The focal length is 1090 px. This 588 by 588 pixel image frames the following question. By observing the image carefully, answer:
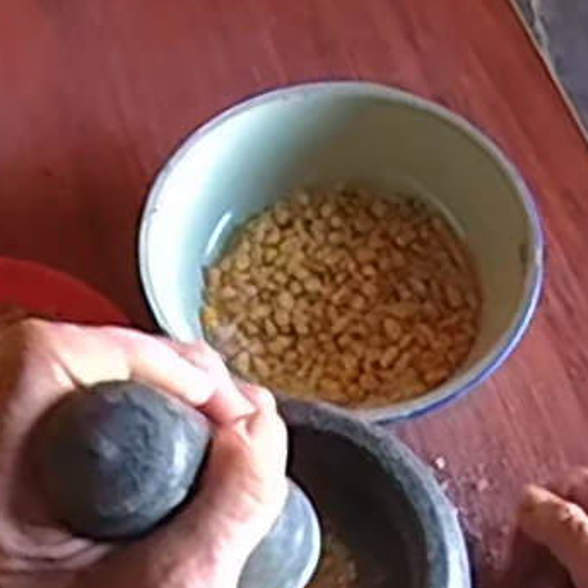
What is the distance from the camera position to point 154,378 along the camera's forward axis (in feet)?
0.867

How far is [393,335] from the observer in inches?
22.53

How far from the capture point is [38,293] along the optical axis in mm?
593

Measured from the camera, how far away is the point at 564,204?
2.131 feet

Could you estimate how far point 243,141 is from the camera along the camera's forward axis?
59.2 centimetres

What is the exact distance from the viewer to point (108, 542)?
0.247 m

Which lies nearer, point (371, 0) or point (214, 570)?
point (214, 570)

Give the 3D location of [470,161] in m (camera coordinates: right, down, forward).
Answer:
(0.095, -0.071, 0.590)

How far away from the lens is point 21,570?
246 mm

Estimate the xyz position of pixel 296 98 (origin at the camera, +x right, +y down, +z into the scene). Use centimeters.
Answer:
(0.2, -10.7, 60.2)

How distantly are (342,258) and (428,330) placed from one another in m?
0.064

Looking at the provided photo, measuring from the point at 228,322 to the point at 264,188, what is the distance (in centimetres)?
8.0

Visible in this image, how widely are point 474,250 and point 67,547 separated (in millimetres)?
394

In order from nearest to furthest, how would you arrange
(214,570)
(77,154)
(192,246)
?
(214,570)
(192,246)
(77,154)

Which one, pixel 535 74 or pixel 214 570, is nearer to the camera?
pixel 214 570

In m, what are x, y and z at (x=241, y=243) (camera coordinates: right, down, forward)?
(-0.029, -0.028, 0.615)

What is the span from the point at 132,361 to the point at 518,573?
29.7 centimetres

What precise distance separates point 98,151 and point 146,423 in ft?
1.448

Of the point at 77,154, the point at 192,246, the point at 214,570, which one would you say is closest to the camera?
the point at 214,570

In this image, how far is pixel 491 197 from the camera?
0.583 m

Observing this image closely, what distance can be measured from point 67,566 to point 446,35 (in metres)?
0.543

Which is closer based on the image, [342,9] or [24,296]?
[24,296]

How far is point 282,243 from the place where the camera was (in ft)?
2.000
